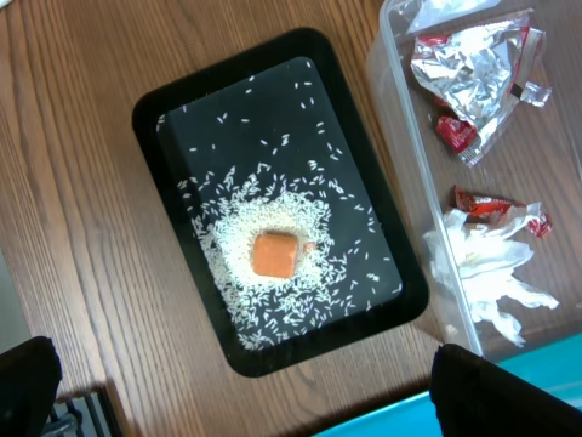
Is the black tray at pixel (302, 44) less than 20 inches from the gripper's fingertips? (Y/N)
Y
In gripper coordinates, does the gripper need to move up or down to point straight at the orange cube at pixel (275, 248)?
down
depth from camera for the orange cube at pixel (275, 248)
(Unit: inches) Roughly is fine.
14 inches
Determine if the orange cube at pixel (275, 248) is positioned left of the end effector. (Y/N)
N
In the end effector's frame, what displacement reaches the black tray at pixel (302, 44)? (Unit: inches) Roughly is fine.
2 inches right, then 2 inches up, then 13 inches forward
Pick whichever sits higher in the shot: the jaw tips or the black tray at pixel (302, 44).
the black tray at pixel (302, 44)
